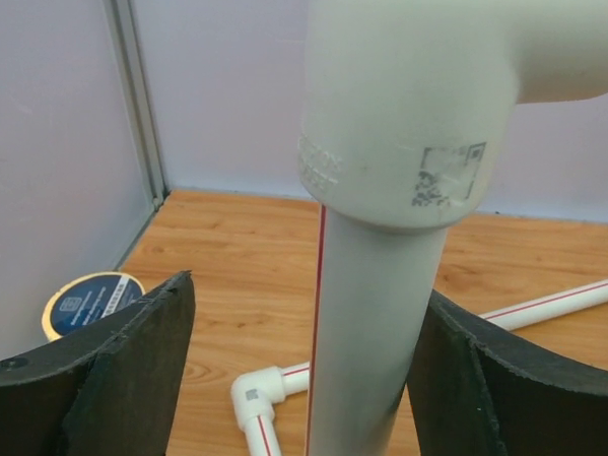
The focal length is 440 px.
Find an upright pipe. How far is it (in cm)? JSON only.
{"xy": [368, 328], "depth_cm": 8.7}
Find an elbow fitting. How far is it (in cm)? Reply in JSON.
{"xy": [429, 84], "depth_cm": 5.5}
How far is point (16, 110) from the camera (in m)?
0.44
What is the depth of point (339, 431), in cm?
11.2
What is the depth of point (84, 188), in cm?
56.2
